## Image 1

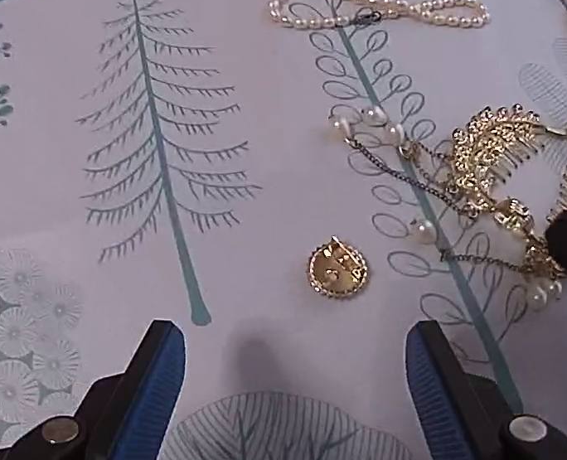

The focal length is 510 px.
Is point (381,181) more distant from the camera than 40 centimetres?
Nope.
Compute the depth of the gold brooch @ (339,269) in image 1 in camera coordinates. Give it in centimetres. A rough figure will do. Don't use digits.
Seventeen centimetres.
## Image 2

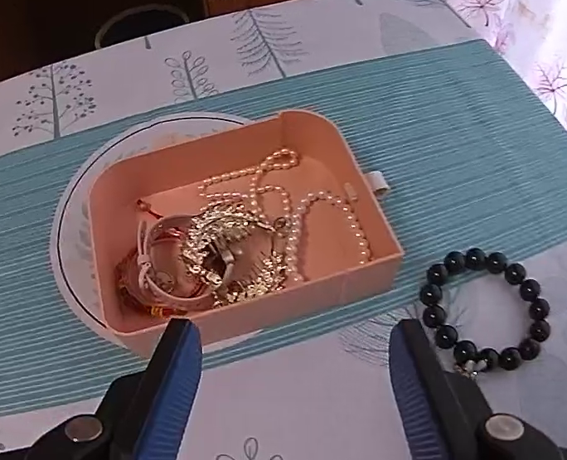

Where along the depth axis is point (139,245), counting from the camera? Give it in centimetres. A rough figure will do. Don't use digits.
Thirty-two centimetres.
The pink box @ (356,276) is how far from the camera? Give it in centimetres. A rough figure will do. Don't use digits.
Twenty-nine centimetres.
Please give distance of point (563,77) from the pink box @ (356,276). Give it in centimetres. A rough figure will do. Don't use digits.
Forty-seven centimetres.
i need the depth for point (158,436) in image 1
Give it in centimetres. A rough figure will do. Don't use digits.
Ten centimetres.
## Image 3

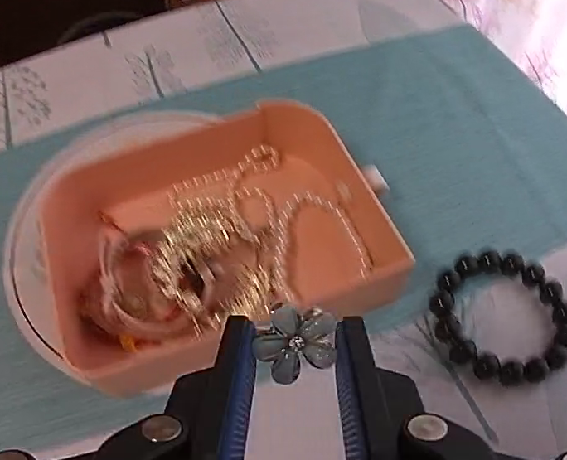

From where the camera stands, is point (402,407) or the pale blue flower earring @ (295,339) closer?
Point (402,407).
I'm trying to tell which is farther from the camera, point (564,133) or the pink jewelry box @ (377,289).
Point (564,133).
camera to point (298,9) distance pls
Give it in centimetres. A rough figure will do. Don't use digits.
Forty-four centimetres.
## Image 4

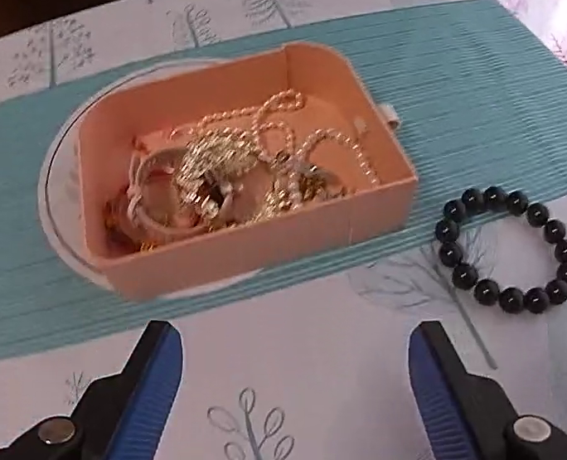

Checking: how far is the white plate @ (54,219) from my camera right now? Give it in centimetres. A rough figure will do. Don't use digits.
Thirty-one centimetres.
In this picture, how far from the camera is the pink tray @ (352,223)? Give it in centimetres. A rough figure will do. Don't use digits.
Twenty-eight centimetres.
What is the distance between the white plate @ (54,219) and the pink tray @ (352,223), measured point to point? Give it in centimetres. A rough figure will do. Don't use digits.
Nineteen centimetres.
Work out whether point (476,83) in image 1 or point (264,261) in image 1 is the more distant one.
Point (476,83) in image 1.
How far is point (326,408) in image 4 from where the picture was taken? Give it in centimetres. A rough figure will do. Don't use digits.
Twenty-five centimetres.
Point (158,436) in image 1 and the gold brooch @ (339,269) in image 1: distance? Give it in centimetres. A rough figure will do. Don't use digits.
Nine centimetres.
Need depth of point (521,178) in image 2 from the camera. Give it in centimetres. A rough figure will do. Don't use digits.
Thirty-eight centimetres.
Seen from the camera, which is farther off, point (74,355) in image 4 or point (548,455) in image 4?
Point (74,355) in image 4.
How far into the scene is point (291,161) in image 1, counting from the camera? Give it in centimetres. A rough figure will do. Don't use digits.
Eighteen centimetres.
